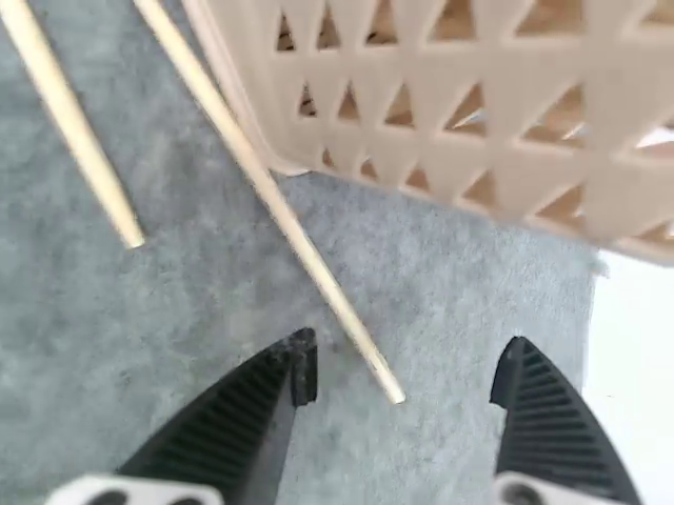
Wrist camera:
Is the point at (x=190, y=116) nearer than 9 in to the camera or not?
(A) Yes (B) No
A
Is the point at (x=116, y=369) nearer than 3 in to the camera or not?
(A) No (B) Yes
A
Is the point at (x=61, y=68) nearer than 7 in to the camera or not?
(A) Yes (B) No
A
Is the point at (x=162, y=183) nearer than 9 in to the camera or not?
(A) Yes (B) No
A
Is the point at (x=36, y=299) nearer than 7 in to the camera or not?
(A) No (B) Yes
B
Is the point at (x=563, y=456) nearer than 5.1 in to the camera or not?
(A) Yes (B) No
A
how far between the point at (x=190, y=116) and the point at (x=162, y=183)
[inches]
0.8 in
